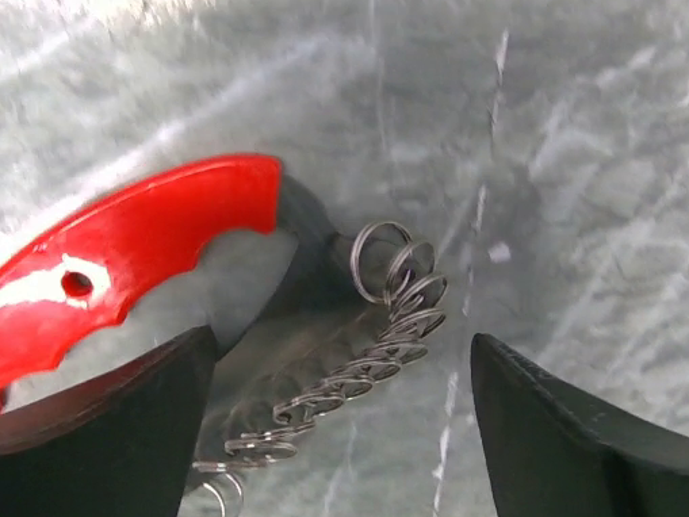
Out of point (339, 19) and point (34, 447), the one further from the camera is point (339, 19).
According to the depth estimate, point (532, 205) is 15.5 cm from the camera.
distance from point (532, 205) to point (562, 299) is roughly 3.5 cm
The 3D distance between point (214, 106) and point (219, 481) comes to 11.9 cm.
